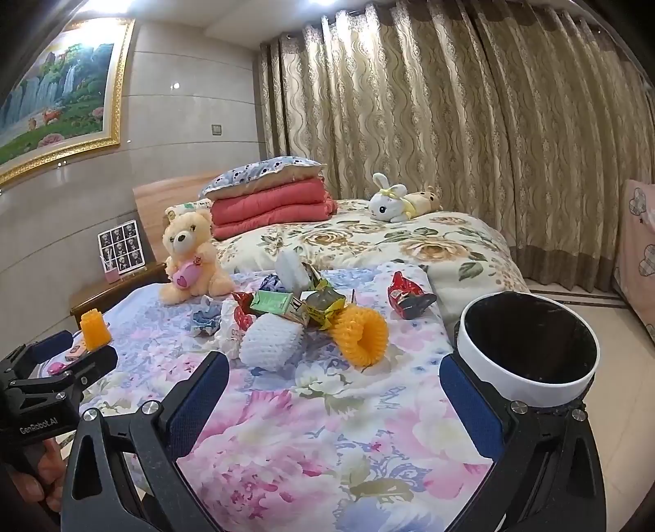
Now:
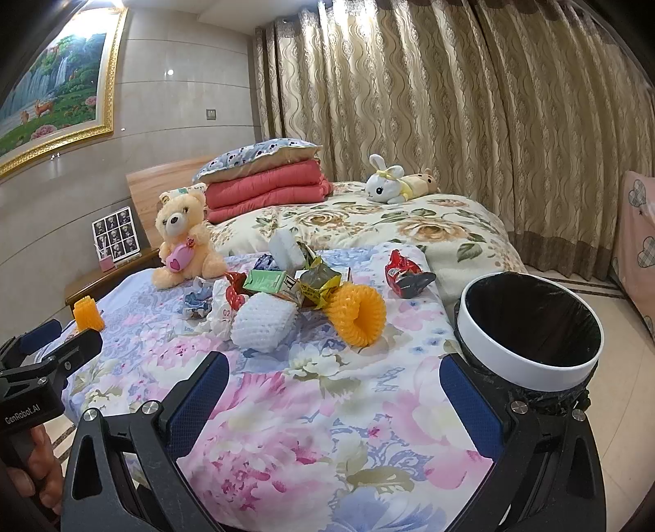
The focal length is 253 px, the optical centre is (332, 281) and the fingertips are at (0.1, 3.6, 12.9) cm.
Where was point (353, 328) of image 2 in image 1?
[357, 348]
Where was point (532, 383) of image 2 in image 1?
[530, 399]
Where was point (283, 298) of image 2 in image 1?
[290, 320]
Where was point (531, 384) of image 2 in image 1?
[528, 400]
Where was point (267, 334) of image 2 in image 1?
[274, 354]
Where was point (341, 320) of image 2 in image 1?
[346, 341]
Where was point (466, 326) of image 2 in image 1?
[465, 347]
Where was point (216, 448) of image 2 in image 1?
[226, 461]
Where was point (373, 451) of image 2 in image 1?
[375, 464]
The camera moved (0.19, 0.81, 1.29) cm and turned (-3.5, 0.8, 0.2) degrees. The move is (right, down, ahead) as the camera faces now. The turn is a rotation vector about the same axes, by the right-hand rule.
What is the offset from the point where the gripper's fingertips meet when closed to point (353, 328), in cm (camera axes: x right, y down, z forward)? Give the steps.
Same point in image 1: (357, 348)
Lens distortion: small
Without the rotation = (357, 348) rotated by (3.5, -0.8, -0.2) degrees = (353, 332)
Parallax in y = 332 - 328 = 4 px, too small to triangulate
Estimated depth ≈ 25.3 cm
Right of the camera = (x - centre x) * depth / focal length = (353 - 332) * 25.3 / 253 = 2.1 cm
Down from the camera = (y - centre y) * depth / focal length = (328 - 281) * 25.3 / 253 = 4.7 cm
Offset = (right, down, depth) - fingertips = (2.1, 4.7, 25.3) - (0.1, 3.6, 12.9) = (2.0, 1.1, 12.4) cm
Would the fingertips close on that exact spot? no
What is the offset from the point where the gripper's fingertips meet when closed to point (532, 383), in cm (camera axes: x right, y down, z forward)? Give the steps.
Same point in image 1: (530, 399)
Lens distortion: too large to triangulate
Estimated depth ≈ 15.4 cm
Right of the camera ≈ 17.4 cm
Down from the camera ≈ 8.9 cm
Offset = (right, down, depth) - fingertips = (17.4, 8.9, 15.4) - (0.1, 3.6, 12.9) = (17.3, 5.3, 2.5) cm
Would the fingertips close on that exact spot? no
